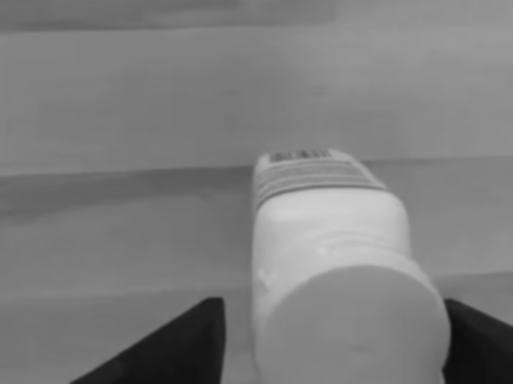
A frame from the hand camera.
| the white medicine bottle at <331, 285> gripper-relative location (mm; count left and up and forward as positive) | [3, 19, -22] |
